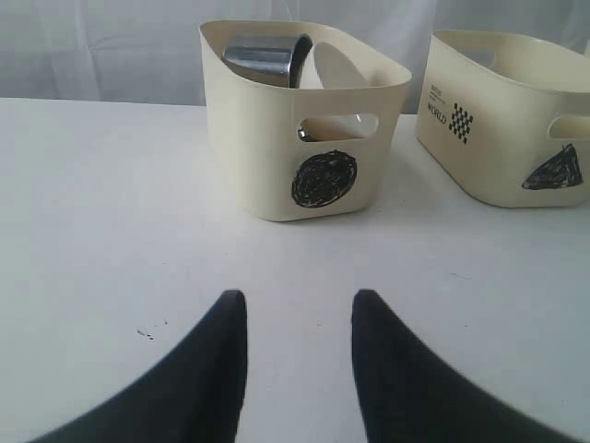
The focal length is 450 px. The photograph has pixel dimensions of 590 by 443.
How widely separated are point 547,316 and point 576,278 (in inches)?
2.91

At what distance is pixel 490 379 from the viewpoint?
314 mm

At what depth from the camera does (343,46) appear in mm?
535

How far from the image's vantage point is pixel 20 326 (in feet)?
1.04

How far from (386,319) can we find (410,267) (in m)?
0.32

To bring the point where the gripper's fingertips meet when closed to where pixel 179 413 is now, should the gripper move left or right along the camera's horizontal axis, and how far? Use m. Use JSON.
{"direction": "left", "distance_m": 0.021}

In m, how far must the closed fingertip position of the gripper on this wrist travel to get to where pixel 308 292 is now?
0.26

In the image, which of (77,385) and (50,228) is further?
(50,228)

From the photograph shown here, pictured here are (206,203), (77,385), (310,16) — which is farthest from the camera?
(310,16)

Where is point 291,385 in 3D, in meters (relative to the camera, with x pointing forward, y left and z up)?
(0.297, 0.001, -0.120)

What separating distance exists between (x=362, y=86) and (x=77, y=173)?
321 millimetres

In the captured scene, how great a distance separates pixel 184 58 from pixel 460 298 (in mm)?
556

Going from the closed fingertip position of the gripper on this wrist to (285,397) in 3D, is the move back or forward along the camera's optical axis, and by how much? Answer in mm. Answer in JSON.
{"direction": "forward", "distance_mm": 170}

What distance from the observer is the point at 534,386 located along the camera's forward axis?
31.5 centimetres

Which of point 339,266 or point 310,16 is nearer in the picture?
point 339,266

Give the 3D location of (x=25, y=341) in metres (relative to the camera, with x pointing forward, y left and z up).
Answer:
(0.307, 0.180, -0.094)

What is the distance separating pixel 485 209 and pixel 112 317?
400 mm

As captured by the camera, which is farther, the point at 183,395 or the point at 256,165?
the point at 256,165

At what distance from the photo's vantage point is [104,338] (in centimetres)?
31.5

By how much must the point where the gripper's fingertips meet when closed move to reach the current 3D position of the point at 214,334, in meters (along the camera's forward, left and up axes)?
(-0.020, 0.019, 0.002)

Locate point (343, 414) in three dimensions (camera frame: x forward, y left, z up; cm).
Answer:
(28.3, -3.1, -13.2)

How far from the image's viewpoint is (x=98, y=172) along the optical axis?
0.51 meters

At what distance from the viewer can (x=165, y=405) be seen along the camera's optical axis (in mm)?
70

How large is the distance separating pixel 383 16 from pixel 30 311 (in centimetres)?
63.5

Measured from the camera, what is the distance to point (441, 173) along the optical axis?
0.58 metres

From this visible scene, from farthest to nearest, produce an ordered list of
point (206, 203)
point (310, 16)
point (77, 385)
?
point (310, 16) > point (206, 203) > point (77, 385)

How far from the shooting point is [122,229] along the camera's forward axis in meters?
0.42
